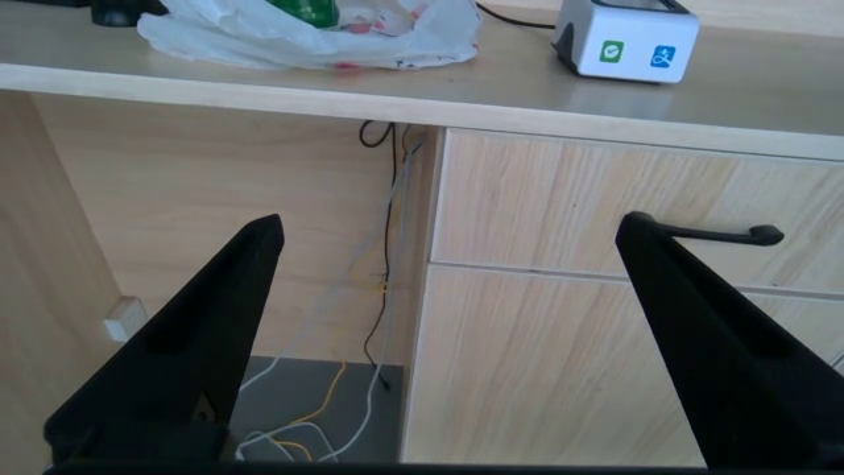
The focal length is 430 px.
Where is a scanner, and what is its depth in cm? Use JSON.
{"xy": [624, 37], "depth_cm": 35.7}
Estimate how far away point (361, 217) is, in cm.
88.2
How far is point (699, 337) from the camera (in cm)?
9.1
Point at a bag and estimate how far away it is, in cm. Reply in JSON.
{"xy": [330, 37], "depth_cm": 30.4}
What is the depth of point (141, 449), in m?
0.06
